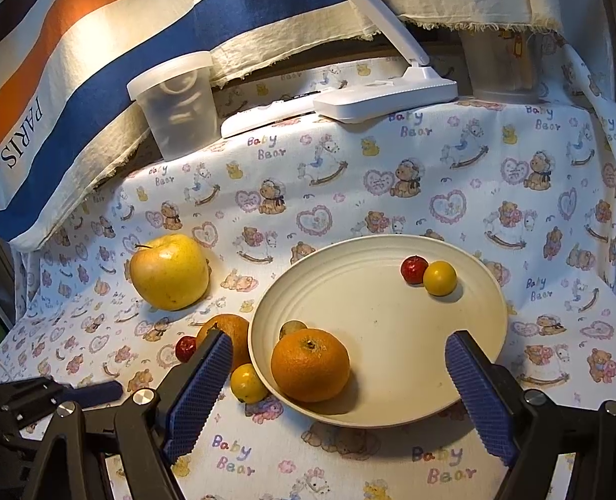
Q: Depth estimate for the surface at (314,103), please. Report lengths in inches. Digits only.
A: 11.0
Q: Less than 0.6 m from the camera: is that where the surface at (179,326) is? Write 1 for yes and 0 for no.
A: 1
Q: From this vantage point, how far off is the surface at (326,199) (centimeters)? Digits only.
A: 29.2
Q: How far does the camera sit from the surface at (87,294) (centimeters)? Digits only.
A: 41.3
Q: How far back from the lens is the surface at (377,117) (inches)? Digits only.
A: 9.5
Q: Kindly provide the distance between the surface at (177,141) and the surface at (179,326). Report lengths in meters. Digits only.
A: 0.198
